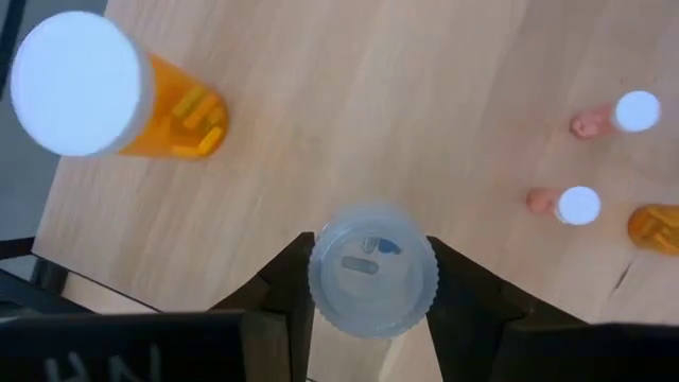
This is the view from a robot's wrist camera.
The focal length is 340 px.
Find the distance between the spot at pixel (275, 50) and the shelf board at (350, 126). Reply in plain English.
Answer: It comes to 0.051 metres.
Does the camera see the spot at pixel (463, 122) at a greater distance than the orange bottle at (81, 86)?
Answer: Yes.
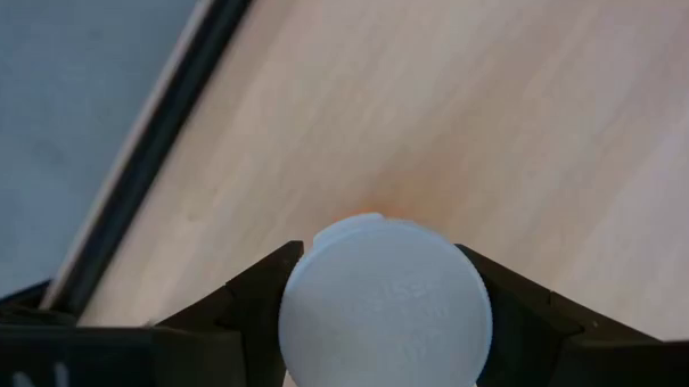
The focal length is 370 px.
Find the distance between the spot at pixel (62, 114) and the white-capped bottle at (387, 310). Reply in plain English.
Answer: It comes to 1.289 metres.
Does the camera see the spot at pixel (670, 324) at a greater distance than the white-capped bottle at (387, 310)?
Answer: Yes.
